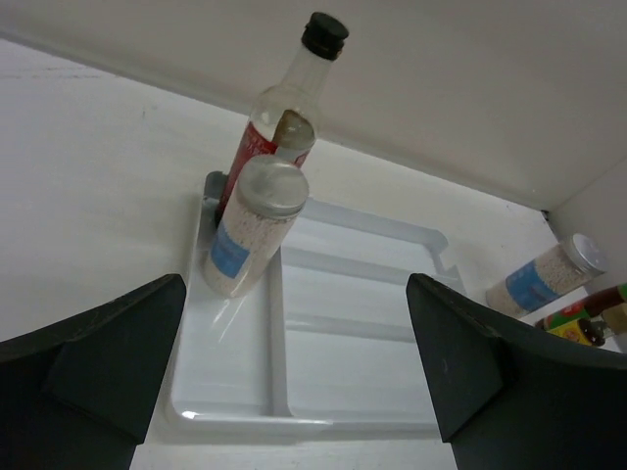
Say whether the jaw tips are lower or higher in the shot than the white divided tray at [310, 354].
Higher
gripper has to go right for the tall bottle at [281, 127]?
No
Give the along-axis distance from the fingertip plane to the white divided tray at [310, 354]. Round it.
About 0.08 m
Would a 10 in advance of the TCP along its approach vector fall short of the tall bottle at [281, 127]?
No
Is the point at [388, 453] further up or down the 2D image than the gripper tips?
Down
